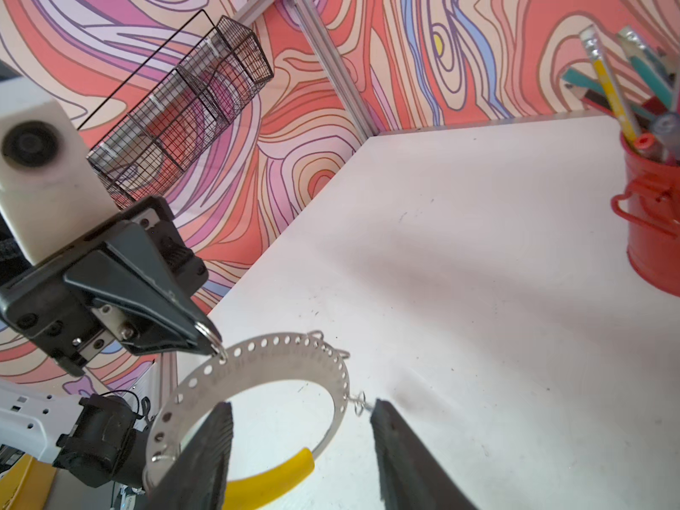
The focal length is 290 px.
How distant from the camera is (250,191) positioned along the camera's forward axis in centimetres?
68.9

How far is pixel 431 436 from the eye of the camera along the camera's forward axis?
269 mm

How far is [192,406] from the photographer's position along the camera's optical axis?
13.2 centimetres

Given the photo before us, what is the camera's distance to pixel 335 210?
24.81 inches

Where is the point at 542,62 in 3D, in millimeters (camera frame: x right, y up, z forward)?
(276, 252, 444)

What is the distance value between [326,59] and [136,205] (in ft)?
2.21

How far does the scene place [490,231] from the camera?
0.38 m

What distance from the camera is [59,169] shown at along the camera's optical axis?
0.11m

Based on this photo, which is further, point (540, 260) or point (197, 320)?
point (540, 260)

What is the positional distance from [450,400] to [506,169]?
0.31 meters

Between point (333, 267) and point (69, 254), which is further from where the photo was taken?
point (333, 267)

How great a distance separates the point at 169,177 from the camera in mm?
559

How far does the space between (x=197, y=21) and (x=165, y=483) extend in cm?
72.9

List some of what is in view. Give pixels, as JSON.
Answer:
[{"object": "keyring", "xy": [295, 353]}]

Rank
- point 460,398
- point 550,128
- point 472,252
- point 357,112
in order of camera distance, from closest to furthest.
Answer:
point 460,398 → point 472,252 → point 550,128 → point 357,112

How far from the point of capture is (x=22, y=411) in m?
0.29

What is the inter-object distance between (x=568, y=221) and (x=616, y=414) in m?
0.18

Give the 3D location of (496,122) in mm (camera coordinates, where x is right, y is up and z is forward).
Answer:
(261, 212, 531)
